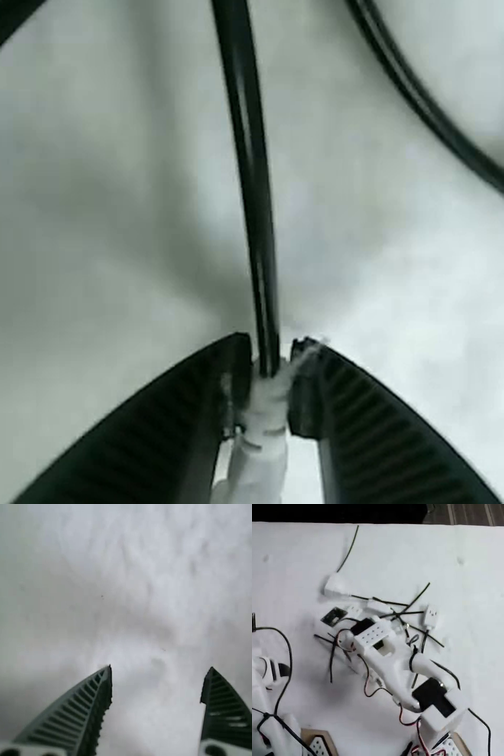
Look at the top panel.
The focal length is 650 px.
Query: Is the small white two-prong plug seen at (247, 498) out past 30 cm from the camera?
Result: Nope
